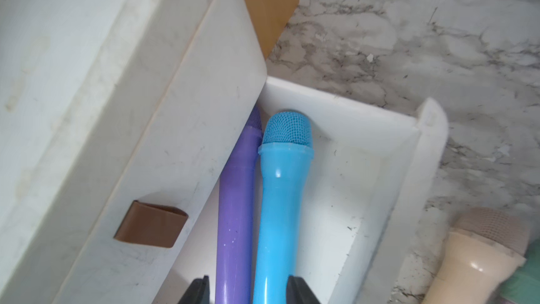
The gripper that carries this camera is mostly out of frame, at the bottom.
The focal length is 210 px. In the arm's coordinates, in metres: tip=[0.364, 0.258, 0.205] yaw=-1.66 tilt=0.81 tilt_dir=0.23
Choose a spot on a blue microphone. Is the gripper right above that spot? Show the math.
Blue microphone: at (281, 213)
Going straight down, the gripper lands at: (274, 269)
Offset right in the image ≈ 0.007 m
Offset up in the image ≈ 0.042 m
Image right, in the arm's axes = (cos(yaw), sin(yaw)) = (cos(-1.66), sin(-1.66)) = (-0.089, -0.996)
Image up, in the arm's axes = (-sin(yaw), cos(yaw)) = (0.996, -0.089)
Move = offset right · image right + offset up · image up = 0.007 · (-0.089, -0.996) + 0.042 · (0.996, -0.089) = (0.041, -0.011) m
New position = tip + move = (0.364, 0.258) + (0.041, -0.011) = (0.405, 0.247) m
Length of the move = √(0.041² + (-0.011)²) = 0.042 m
Lined up (within 0.02 m)? 0.042 ≥ 0.02, so no
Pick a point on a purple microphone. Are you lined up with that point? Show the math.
Purple microphone: at (234, 229)
Going straight down, the gripper lands at: (274, 269)
Offset right in the image ≈ -0.036 m
Offset up in the image ≈ 0.030 m
Image right, in the arm's axes = (cos(yaw), sin(yaw)) = (cos(-1.66), sin(-1.66)) = (-0.089, -0.996)
Image up, in the arm's axes = (-sin(yaw), cos(yaw)) = (0.996, -0.089)
Move = offset right · image right + offset up · image up = -0.036 · (-0.089, -0.996) + 0.030 · (0.996, -0.089) = (0.033, 0.033) m
New position = tip + move = (0.364, 0.258) + (0.033, 0.033) = (0.397, 0.291) m
Length of the move = √(0.033² + 0.033²) = 0.047 m
Lined up (within 0.02 m)? 0.047 ≥ 0.02, so no
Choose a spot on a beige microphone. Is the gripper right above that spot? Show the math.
Beige microphone: at (460, 278)
Going straight down, the gripper lands at: (274, 269)
Offset right in the image ≈ 0.155 m
Offset up in the image ≈ -0.009 m
Image right, in the arm's axes = (cos(yaw), sin(yaw)) = (cos(-1.66), sin(-1.66)) = (-0.089, -0.996)
Image up, in the arm's axes = (-sin(yaw), cos(yaw)) = (0.996, -0.089)
Move = offset right · image right + offset up · image up = 0.155 · (-0.089, -0.996) + (-0.009) · (0.996, -0.089) = (-0.023, -0.154) m
New position = tip + move = (0.364, 0.258) + (-0.023, -0.154) = (0.341, 0.104) m
Length of the move = √((-0.023)² + (-0.154)²) = 0.156 m
Lined up (within 0.02 m)? 0.156 ≥ 0.02, so no
